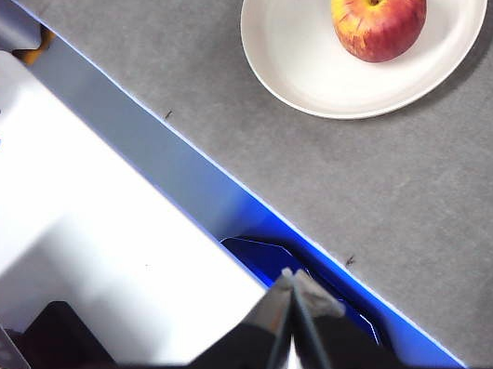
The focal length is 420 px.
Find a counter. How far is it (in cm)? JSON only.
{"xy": [435, 214], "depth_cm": 31.4}
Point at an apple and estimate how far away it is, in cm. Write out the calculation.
Pixel: (379, 17)
Opposite edges: (332, 22), (424, 22)
Apparent size = 424 - 332 = 92 px
True size: about 6.7 cm
Depth = focal length * true size / apparent size = 420 * 6.7 / 92 = 30.6 cm
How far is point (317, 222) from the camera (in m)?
0.335
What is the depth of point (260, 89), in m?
0.377
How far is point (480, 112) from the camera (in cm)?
32.3
